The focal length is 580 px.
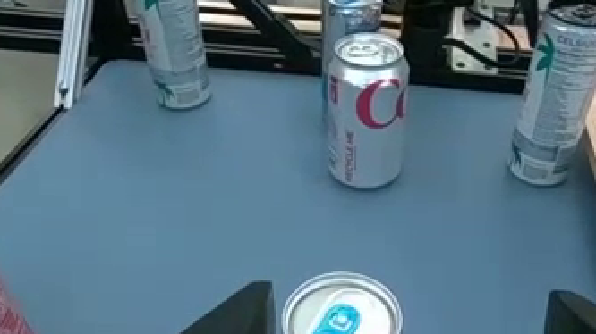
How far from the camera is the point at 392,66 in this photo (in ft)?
1.48

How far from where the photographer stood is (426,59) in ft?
2.14

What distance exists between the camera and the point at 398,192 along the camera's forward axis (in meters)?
0.51

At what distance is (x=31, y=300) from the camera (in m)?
0.43

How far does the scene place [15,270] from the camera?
456mm

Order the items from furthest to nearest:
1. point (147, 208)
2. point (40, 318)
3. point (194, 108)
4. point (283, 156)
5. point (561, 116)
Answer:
point (194, 108)
point (283, 156)
point (147, 208)
point (561, 116)
point (40, 318)

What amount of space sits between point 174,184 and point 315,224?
137 mm

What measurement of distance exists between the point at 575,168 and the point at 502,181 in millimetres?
78

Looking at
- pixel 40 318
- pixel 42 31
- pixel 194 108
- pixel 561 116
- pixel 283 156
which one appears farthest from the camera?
pixel 42 31

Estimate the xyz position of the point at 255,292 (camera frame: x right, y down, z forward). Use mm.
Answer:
(-7, 22, 101)

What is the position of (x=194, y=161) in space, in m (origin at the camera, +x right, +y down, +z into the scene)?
(-0.095, -0.004, 0.560)

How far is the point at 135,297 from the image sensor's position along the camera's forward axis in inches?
16.89

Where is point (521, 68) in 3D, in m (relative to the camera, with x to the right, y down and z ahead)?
(0.260, -0.114, 0.658)

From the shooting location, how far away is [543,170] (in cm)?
50.0

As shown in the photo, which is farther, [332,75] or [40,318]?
[332,75]

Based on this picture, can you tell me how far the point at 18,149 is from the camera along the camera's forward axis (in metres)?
0.58

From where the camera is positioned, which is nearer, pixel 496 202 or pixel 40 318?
pixel 40 318

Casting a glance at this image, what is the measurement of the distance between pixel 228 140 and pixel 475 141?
245 millimetres

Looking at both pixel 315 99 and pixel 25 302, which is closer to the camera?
pixel 25 302

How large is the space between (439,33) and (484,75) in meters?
0.07

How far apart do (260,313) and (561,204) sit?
46.7 cm

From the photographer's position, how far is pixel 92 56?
2.364 ft

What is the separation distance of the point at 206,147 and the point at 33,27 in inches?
12.97
